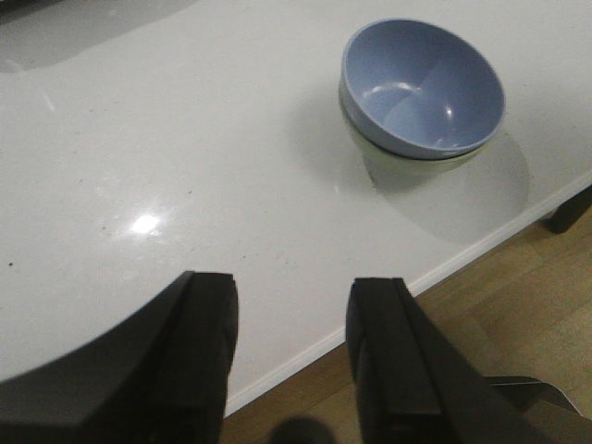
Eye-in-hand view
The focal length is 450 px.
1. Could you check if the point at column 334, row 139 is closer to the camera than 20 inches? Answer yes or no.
yes
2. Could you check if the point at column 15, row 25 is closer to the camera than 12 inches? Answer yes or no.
no
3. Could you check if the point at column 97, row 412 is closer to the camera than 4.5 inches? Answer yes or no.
yes
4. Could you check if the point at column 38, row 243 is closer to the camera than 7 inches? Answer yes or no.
no
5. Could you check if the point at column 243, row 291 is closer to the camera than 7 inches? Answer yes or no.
no
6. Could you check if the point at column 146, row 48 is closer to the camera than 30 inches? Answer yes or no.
yes
